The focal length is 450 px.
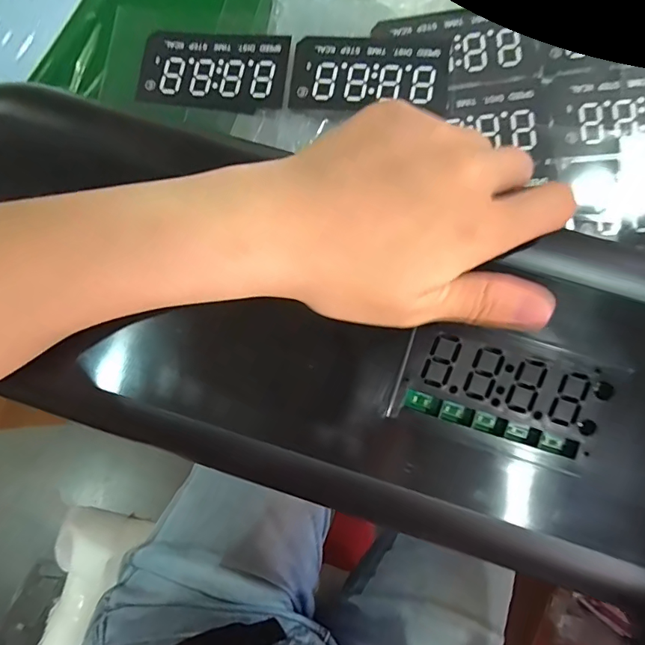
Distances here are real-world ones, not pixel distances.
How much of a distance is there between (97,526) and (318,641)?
0.917 ft

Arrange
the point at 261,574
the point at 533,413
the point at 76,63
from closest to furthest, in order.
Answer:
the point at 533,413, the point at 76,63, the point at 261,574

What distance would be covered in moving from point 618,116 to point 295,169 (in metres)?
0.204

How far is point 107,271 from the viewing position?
0.539ft

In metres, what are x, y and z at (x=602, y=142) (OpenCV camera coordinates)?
(0.156, -0.100, 0.250)

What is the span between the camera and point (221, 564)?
40.7 centimetres

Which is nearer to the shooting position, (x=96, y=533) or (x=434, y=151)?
(x=434, y=151)

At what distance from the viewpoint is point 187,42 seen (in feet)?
0.919

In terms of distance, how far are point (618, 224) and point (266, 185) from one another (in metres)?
0.198

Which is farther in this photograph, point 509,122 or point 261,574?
point 261,574

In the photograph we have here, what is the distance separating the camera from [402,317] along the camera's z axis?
181 mm

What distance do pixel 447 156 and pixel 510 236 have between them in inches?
1.64

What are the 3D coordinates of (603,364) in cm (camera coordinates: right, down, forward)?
(12.2, 1.8, 19.4)

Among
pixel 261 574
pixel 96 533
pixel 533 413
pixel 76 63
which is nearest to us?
pixel 533 413

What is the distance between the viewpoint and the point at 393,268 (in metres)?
0.170

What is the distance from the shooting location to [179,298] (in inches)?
6.85

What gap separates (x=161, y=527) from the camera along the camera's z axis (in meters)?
0.441

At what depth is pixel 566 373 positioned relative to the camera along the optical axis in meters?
0.197

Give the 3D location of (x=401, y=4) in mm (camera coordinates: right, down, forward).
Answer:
(48, -195, 274)

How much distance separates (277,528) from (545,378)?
1.047 feet

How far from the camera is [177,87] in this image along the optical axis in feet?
0.912

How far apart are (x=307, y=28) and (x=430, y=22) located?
0.074 meters

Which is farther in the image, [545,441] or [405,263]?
[545,441]
